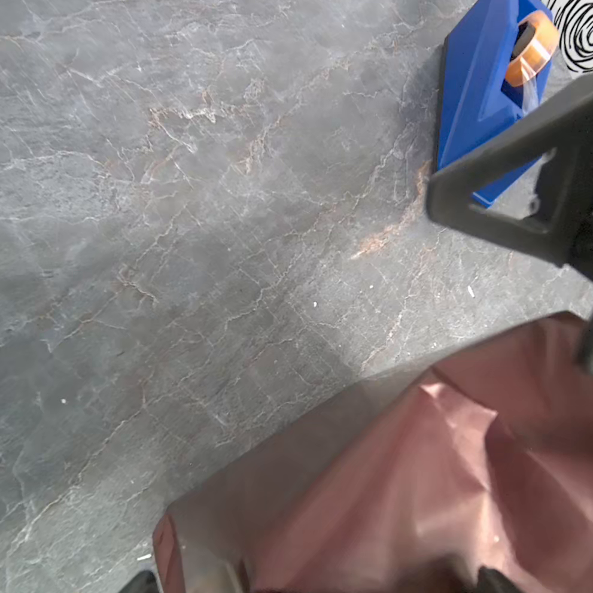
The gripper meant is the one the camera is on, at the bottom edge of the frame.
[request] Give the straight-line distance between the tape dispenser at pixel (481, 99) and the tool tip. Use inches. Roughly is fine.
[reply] About 13in.
